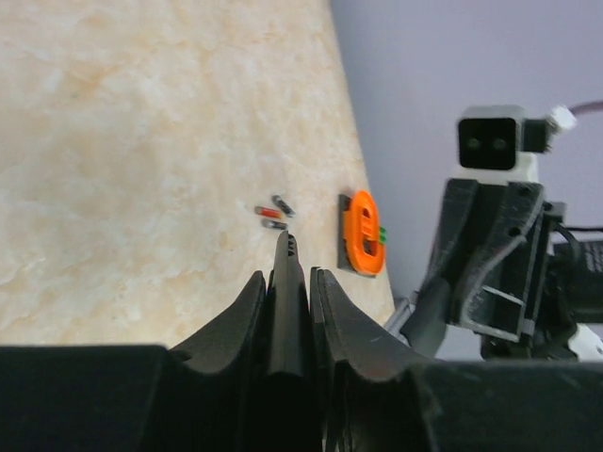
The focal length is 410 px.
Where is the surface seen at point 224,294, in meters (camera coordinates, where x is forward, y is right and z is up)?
(0.454, -0.086, -0.076)

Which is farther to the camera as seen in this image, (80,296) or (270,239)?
(270,239)

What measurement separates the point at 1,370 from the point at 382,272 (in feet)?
2.662

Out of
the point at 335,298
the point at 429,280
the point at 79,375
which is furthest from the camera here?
the point at 429,280

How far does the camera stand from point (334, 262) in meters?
0.664

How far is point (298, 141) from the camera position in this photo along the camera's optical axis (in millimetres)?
618

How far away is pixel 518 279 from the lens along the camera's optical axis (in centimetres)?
25.6

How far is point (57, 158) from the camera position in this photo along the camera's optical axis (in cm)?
31.8

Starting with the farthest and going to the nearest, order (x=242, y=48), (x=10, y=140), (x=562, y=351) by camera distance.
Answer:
(x=242, y=48) → (x=562, y=351) → (x=10, y=140)

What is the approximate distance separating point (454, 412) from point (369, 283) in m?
0.747

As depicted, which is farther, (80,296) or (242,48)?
(242,48)

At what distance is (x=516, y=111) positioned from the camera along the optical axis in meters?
0.282

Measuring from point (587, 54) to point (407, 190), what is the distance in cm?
36.5

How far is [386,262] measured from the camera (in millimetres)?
905

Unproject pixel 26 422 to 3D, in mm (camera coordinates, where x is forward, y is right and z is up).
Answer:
(33, -23, -16)

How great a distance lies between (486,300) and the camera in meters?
0.246

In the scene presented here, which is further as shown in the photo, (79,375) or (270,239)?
(270,239)

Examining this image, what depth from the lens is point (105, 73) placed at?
1.185ft

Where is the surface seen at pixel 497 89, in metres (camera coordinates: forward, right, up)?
(0.713, 0.343, 0.238)

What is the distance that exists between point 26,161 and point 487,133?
1.110 ft

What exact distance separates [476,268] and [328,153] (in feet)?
1.609

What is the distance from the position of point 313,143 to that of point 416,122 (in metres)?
0.260

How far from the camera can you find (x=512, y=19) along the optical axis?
0.677 meters
